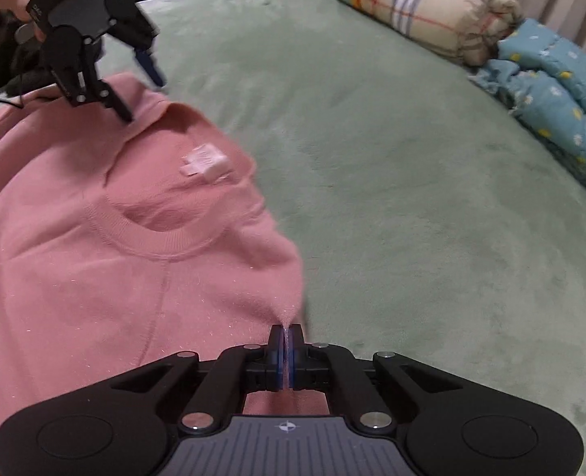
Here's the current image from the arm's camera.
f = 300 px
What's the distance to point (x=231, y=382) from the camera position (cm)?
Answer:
Roughly 6.9 centimetres.
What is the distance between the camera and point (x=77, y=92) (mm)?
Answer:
I'd say 176 millimetres.
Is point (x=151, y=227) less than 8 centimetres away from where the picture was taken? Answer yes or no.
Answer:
no
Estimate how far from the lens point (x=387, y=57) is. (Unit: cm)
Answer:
I'd estimate 50.2 centimetres.
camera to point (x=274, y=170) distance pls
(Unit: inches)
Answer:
Point (x=274, y=170) sits about 9.9 inches away.
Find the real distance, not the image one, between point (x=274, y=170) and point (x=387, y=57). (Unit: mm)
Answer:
I get 444 millimetres.
